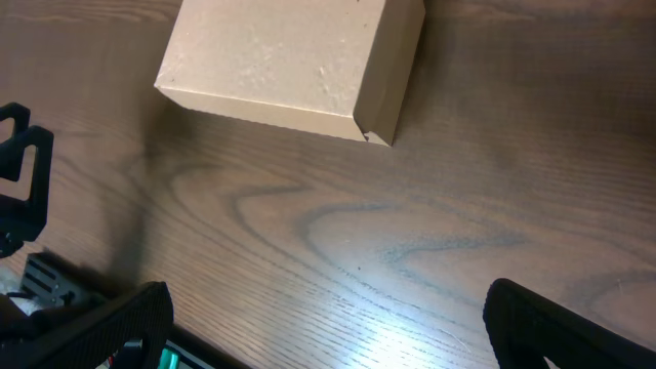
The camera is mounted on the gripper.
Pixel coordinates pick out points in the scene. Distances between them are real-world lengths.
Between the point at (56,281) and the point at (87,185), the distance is 141 mm.
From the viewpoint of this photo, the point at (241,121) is 390 mm away.
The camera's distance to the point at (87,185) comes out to 501 mm.
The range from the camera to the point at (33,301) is 485 mm.
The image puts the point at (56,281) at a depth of 462 mm.
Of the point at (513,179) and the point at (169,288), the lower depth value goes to the point at (513,179).
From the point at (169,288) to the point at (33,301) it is 255 mm.
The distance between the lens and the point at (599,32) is 253 mm.
